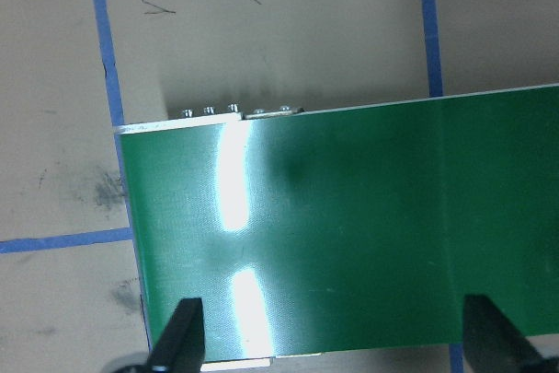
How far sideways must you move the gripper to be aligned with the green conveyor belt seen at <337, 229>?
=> 13 mm to the right.
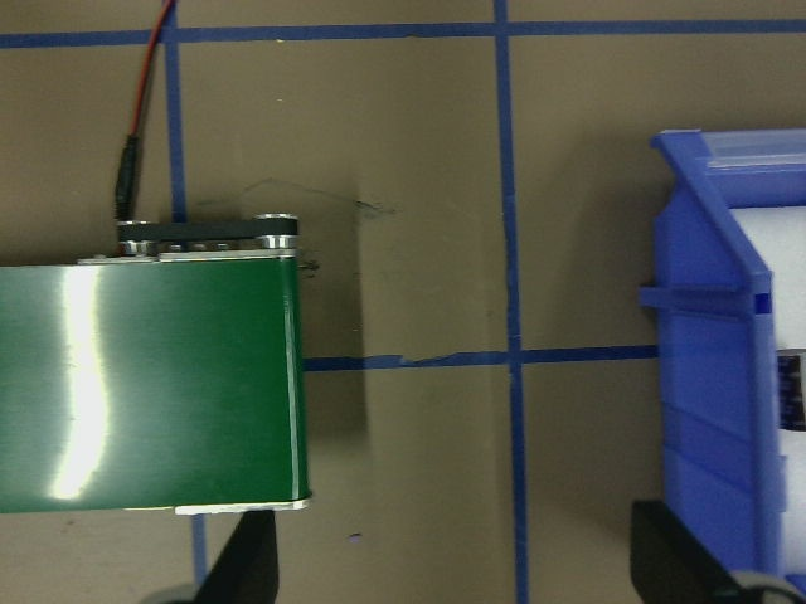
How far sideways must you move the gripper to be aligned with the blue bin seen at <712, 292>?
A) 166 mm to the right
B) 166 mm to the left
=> A)
